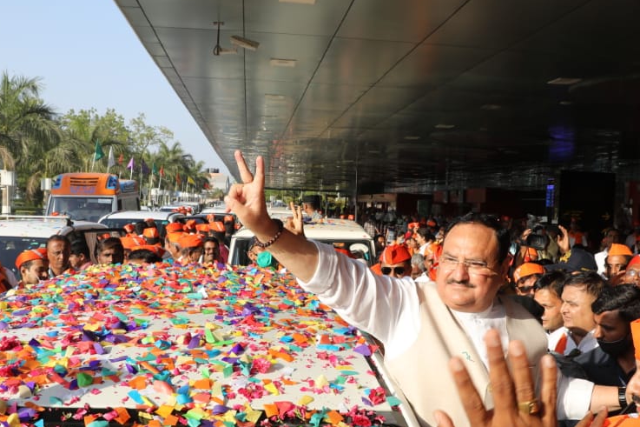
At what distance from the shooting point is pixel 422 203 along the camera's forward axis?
1732 inches

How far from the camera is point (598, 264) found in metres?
12.1

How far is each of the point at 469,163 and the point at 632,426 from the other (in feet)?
96.0

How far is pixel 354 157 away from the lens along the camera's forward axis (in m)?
32.6

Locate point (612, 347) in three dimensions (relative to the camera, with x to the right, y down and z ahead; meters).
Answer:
(1.80, 0.82, 4.39)

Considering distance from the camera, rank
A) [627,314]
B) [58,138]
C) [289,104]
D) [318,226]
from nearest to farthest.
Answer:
1. [627,314]
2. [318,226]
3. [289,104]
4. [58,138]

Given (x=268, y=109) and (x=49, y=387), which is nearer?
(x=49, y=387)

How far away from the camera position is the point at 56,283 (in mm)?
5058

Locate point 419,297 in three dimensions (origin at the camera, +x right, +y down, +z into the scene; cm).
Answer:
(42, 36, 309)

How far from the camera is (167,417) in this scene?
8.50 feet

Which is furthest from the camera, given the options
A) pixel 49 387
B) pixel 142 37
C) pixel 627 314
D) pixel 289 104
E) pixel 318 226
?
pixel 289 104

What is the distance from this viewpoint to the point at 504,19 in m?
8.67

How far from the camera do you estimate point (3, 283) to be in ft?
27.4

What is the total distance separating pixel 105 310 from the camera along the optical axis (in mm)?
3904

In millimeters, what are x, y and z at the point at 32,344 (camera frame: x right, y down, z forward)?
(-1239, 570, 3222)

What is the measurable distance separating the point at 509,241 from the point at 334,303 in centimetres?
86

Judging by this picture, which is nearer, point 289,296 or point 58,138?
point 289,296

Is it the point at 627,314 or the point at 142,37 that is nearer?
the point at 627,314

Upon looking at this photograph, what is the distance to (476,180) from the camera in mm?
44281

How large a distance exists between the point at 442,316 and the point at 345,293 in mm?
441

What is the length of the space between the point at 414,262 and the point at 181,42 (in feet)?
15.5

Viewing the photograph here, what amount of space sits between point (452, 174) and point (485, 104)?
25094 millimetres

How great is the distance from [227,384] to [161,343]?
2.02 ft
